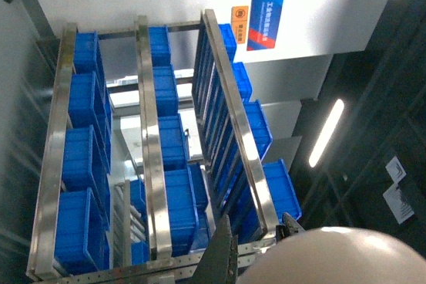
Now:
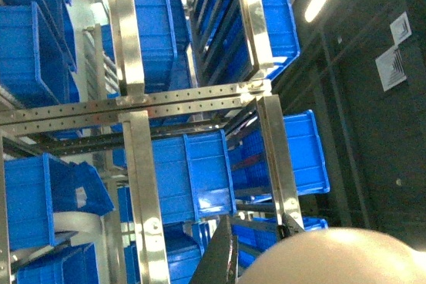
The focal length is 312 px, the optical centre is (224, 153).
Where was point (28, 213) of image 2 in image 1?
out of view
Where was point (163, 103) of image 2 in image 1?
[187, 265]
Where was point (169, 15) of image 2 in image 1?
[191, 191]
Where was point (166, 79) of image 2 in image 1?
[188, 240]
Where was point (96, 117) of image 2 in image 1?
[129, 281]
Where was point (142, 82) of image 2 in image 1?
[169, 248]
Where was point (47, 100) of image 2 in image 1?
[87, 266]
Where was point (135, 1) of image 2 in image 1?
[166, 182]
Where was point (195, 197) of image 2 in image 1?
out of view
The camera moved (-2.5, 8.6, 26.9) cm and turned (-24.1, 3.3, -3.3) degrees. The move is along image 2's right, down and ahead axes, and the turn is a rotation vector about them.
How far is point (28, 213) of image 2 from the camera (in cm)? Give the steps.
Match in image 1: out of view, so can't triangulate
Depth by eye ≈ 115.2 cm
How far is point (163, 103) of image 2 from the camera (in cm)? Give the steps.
Match in image 1: (187, 265)
Lens distortion: small
Corrected for the turn = (187, 265) rotated by (24.1, -3.3, 3.3) degrees = (169, 127)
Shift in y = 127 - 103 = 24 px
Pixels from centre = 127 - 153 = -26 px
Depth = (focal length * move down - pixels from centre * move ahead) / shift = (312 * 8.6 - (-26) * 26.9) / 24 = (2683.2 - (-699.4)) / 24 = 3382.6 / 24 = 140.9 cm
